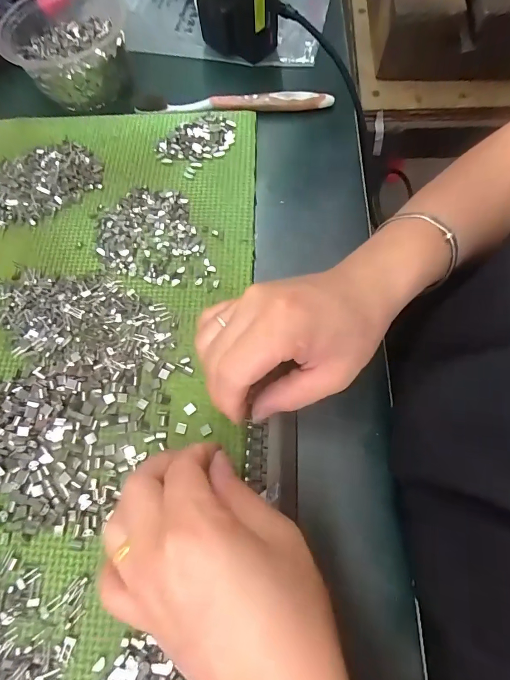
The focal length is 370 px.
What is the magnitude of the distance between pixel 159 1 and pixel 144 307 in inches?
16.63

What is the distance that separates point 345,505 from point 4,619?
0.202 m

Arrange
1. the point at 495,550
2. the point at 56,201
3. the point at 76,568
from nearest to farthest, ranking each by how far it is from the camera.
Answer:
the point at 495,550, the point at 76,568, the point at 56,201

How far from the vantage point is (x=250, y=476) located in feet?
0.704

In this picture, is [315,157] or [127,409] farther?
[315,157]

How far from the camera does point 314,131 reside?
1.072ft

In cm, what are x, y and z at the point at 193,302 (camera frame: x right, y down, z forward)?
(-4.5, -2.7, 26.6)

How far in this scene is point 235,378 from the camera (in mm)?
172

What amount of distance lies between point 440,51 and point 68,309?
0.398m

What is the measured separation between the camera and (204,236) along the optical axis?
0.284 meters

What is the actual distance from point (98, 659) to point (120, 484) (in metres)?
0.085

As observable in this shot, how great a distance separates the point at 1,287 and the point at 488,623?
345mm

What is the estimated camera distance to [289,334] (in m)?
0.170

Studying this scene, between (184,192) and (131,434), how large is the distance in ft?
0.641

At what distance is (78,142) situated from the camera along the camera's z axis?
1.069 ft

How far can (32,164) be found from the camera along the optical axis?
316 mm

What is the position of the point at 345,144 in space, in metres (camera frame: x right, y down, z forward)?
(0.078, -0.169, 0.313)

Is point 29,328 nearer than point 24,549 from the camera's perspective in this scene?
No

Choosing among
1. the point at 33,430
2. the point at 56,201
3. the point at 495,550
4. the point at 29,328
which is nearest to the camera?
the point at 495,550

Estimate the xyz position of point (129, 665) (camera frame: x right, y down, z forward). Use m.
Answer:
(-0.065, 0.168, 0.194)

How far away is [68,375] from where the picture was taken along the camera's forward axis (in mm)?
244

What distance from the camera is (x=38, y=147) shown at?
1.066 feet

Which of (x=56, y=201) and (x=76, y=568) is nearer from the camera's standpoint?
(x=76, y=568)
